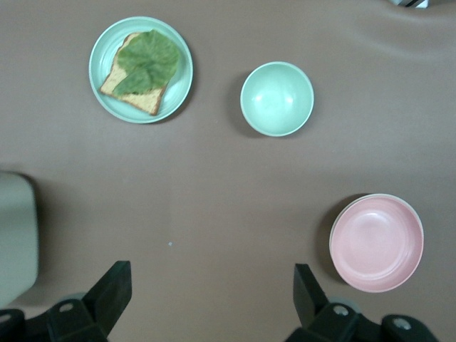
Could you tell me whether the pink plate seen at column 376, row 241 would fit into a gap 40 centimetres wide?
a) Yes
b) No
a
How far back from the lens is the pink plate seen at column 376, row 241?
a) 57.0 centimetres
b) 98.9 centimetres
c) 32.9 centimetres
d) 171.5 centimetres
a
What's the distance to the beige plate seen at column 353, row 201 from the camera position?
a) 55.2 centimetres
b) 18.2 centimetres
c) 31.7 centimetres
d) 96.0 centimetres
a
